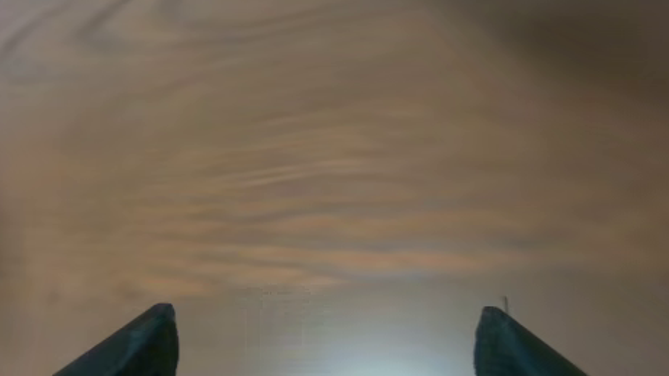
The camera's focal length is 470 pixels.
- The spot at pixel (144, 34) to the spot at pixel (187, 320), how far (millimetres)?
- around 253 millimetres
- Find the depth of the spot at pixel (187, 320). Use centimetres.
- around 36.9 centimetres
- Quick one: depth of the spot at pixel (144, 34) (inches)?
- around 16.4 inches
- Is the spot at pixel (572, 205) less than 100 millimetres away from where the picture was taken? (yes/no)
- no
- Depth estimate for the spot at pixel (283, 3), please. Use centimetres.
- around 37.3 centimetres
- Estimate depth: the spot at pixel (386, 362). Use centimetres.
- around 31.8 centimetres
